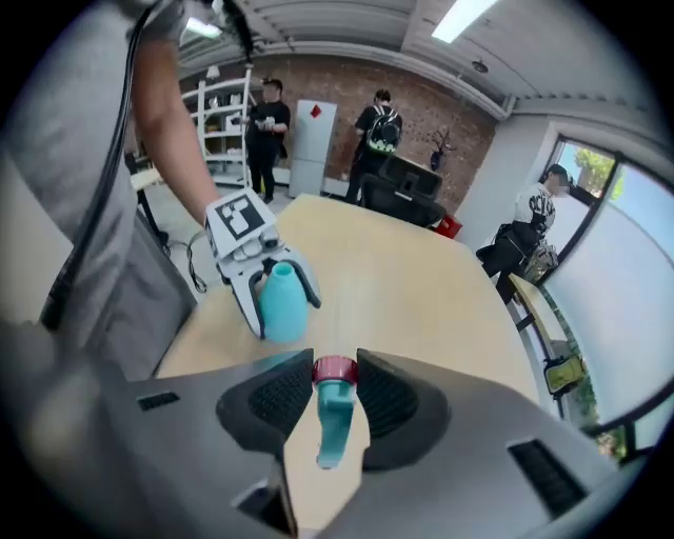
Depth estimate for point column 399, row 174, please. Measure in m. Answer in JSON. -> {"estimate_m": 0.683}
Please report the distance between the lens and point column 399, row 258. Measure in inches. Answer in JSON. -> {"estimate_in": 21.2}
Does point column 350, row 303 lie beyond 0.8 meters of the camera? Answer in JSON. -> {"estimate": false}
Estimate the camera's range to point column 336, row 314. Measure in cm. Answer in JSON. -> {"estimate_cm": 33.9}
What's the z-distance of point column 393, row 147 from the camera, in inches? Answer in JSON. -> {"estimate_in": 52.0}
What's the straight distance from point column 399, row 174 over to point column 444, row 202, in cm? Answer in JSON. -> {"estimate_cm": 266.6}
